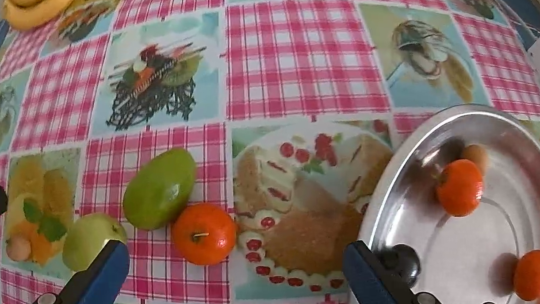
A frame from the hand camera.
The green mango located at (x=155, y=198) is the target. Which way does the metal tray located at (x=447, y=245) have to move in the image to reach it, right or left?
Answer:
left
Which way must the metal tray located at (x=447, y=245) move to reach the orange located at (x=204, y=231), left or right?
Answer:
left
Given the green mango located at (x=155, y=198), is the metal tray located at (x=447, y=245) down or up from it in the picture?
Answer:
down
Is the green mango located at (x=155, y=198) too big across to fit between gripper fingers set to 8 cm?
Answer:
no
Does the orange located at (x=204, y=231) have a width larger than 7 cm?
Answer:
no
